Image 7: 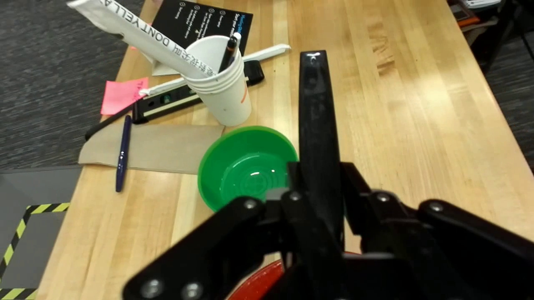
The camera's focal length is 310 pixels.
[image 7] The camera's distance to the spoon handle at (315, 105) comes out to 167 millimetres.
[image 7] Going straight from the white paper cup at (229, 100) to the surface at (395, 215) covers 319 millimetres.
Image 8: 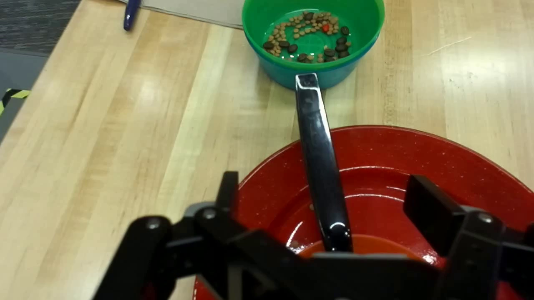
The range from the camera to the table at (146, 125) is 297 millimetres.
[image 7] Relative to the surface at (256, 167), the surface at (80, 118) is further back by 1711 millimetres.
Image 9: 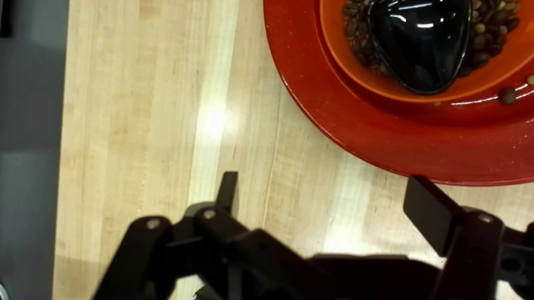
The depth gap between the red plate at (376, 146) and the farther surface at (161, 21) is 86 millimetres.
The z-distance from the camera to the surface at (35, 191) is 1868 millimetres.
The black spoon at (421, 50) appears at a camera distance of 176 millimetres.
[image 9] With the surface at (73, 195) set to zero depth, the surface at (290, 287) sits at -275 millimetres.
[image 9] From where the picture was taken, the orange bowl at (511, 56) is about 163 millimetres away.
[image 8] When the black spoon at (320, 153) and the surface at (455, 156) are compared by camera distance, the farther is the surface at (455, 156).
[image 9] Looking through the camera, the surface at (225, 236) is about 97 millimetres away.
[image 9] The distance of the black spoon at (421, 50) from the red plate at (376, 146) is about 64 millimetres.
